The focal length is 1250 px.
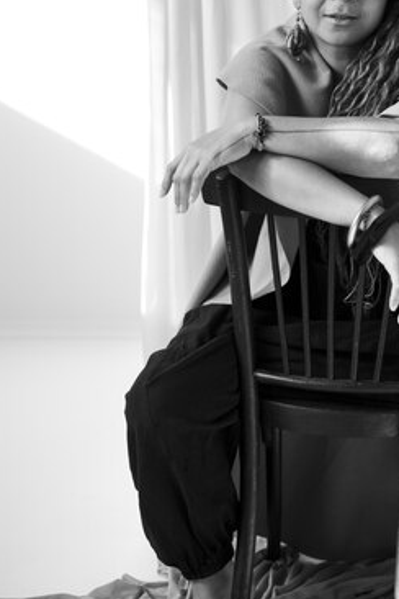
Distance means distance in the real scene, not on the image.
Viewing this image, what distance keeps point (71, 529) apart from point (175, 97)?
1091mm

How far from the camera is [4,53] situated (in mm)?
4918

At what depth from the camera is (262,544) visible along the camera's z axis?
2.92m

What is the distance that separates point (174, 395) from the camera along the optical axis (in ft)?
7.31

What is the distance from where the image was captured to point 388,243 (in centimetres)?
204

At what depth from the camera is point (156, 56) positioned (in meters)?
3.17

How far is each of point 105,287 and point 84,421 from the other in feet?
4.41

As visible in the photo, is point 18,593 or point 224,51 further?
point 224,51

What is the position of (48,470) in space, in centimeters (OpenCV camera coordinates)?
(-40, 45, 338)

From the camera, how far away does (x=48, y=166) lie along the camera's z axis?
5.02m

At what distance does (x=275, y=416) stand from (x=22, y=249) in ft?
9.86

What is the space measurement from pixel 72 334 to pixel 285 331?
278cm

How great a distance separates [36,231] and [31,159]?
29 centimetres

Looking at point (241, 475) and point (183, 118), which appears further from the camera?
point (183, 118)

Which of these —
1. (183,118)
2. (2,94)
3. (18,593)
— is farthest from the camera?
(2,94)

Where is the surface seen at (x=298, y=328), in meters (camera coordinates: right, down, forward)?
(0.18, 0.05, 2.34)

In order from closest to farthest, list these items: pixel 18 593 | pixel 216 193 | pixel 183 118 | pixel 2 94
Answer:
1. pixel 216 193
2. pixel 18 593
3. pixel 183 118
4. pixel 2 94

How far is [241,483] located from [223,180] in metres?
0.56

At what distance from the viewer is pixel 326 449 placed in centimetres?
273

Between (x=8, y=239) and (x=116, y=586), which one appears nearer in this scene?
(x=116, y=586)

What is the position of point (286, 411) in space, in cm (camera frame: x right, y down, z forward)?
(15, 20, 221)

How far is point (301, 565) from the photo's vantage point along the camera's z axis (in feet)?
8.99

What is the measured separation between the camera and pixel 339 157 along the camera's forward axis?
2196 mm
